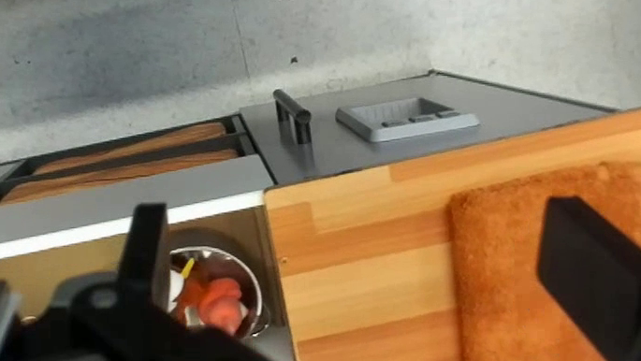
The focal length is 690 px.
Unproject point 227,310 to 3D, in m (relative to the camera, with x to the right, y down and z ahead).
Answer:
(-0.085, 0.119, 0.626)

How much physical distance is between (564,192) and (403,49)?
58.5cm

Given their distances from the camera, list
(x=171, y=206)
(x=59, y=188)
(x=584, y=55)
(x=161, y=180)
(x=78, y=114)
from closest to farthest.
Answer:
(x=171, y=206) → (x=161, y=180) → (x=59, y=188) → (x=78, y=114) → (x=584, y=55)

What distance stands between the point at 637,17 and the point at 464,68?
0.302 metres

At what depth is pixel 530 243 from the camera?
59.6cm

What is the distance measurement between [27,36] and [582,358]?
2.865 ft

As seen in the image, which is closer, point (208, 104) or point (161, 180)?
point (161, 180)

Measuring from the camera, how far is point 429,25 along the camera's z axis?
113.3cm

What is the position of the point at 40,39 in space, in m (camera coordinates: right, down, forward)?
(-0.439, -0.221, 1.027)

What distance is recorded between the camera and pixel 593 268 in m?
0.150

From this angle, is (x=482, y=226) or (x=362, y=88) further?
(x=362, y=88)

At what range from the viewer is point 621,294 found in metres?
0.141

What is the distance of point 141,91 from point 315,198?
1.951 feet

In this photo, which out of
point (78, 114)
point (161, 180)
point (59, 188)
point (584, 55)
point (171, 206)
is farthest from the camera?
point (584, 55)

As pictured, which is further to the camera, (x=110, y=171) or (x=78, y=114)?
(x=78, y=114)

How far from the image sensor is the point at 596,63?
1203 millimetres

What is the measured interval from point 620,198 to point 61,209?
49.8 centimetres

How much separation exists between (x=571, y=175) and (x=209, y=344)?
1.837 feet

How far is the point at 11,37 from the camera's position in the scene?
1.019 meters

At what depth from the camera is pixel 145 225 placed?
0.140m

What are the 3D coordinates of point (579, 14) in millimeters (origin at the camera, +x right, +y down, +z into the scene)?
(424, -276, 1178)

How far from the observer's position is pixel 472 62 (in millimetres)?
1162

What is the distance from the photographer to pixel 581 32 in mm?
1185
